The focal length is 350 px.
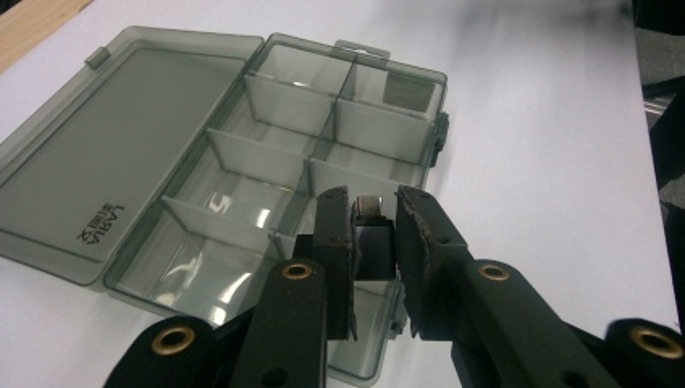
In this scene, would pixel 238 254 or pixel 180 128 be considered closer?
pixel 238 254

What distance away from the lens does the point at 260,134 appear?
25.6 cm

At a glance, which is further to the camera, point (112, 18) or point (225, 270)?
point (112, 18)

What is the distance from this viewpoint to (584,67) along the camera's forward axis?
0.315 meters

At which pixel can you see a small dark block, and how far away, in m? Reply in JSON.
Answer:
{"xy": [372, 246], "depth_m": 0.088}

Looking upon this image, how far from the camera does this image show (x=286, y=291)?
0.062 metres

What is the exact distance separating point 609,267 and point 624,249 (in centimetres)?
1.9

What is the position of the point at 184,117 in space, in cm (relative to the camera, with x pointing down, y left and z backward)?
(-5.6, 11.5, -25.6)

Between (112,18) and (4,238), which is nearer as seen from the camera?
(4,238)

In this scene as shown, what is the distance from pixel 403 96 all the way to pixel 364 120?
0.047m

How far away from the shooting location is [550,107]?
0.943 feet

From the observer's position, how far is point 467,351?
60mm

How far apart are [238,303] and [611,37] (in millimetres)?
409

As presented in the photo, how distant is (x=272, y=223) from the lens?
0.221 metres

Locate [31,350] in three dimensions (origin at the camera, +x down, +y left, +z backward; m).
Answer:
(0.081, 0.161, -0.180)

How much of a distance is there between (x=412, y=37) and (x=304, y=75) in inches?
4.89

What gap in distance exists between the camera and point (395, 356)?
0.188 metres

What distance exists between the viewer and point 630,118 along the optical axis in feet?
0.936
